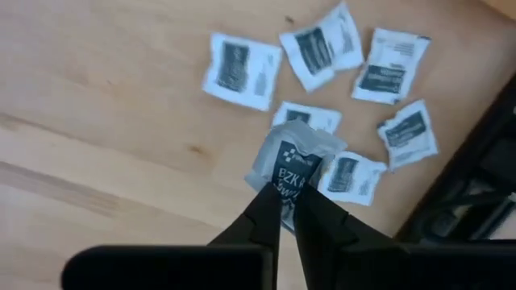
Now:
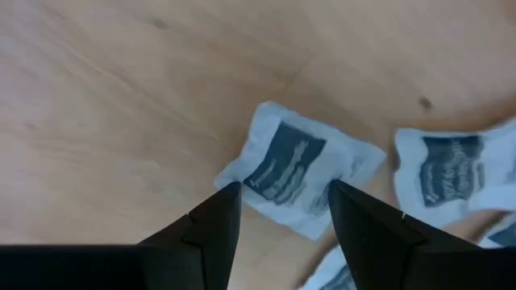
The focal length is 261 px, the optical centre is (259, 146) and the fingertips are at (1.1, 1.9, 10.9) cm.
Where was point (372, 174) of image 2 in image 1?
[279, 62]
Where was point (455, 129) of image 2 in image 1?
[305, 25]
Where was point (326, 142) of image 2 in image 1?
[250, 48]
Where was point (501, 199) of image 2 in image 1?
[351, 60]
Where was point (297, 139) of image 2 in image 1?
[233, 49]
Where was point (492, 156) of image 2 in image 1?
[331, 36]
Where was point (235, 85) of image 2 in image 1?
[194, 29]
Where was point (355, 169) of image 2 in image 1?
[270, 62]
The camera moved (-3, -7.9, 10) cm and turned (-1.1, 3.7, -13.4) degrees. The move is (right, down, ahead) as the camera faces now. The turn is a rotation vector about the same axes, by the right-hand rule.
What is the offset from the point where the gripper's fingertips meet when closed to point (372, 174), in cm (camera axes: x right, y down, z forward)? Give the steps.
Same point in image 1: (279, 62)
Lens distortion: small
Corrected for the turn = (279, 62) rotated by (1.1, -3.7, 13.4) degrees = (282, 62)
Disparity in y = 62 - 174 = -112 px
Pixels from centre = 62 - 146 = -84 px
Depth = (focal length * move down - pixels from centre * move ahead) / disparity = (261 * (-7.9) - (-84) * 10) / (-112) = (-2061.9 - (-840)) / (-112) = -1221.9 / (-112) = 10.9 cm
Right of the camera = (x - centre x) * depth / focal length = (372 - 259) * 10.9 / 261 = 4.7 cm
Down from the camera = (y - centre y) * depth / focal length = (174 - 146) * 10.9 / 261 = 1.2 cm
From the fingertips = (right, down, depth) - fingertips = (4.7, 1.2, 10.9) - (1.1, 1.9, 10.9) = (3.6, -0.7, 0.0) cm
If I closed now, would that point be between the fingertips? maybe
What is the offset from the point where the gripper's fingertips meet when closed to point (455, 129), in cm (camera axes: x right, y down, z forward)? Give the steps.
Same point in image 1: (305, 25)
Lens distortion: small
Corrected for the turn = (305, 25) rotated by (1.1, -3.7, 13.4) degrees = (315, 32)
Disparity in x = 315 - 455 = -140 px
Pixels from centre = 315 - 259 = 56 px
Depth = (focal length * move right - pixels from centre * move ahead) / disparity = (261 * (-3) - 56 * 10) / (-140) = (-783 - 560) / (-140) = -1343 / (-140) = 9.6 cm
Right of the camera = (x - centre x) * depth / focal length = (455 - 259) * 9.6 / 261 = 7.2 cm
Down from the camera = (y - centre y) * depth / focal length = (129 - 146) * 9.6 / 261 = -0.6 cm
From the fingertips = (right, down, depth) - fingertips = (7.2, -0.6, 9.6) - (1.1, 1.9, 10.9) = (6.1, -2.5, -1.3) cm
If I closed now, would that point be between the fingertips? no
